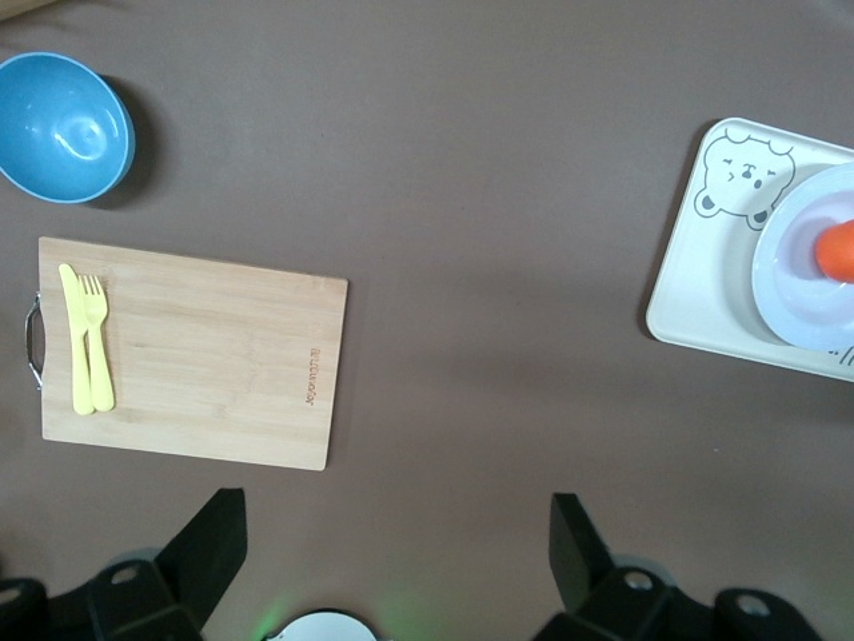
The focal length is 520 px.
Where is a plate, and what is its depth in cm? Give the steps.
Position in the image: (805, 306)
Endpoints: (802, 182), (802, 347)
Apparent span = 347 - 182 = 165 px
Actual span ≈ 20.6 cm
Distance from the camera = focal length · actual span / apparent span = 520 · 20.6 / 165 = 64.9 cm
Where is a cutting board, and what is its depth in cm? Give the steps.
Position in the image: (223, 350)
Endpoints: (44, 338), (335, 372)
Apparent span = √((335 - 44)² + (372 - 338)²) = 293 px
Actual span ≈ 32.6 cm
Distance from the camera = focal length · actual span / apparent span = 520 · 32.6 / 293 = 57.9 cm
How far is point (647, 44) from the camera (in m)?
0.56
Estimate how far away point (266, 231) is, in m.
0.57
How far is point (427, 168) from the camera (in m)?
0.57
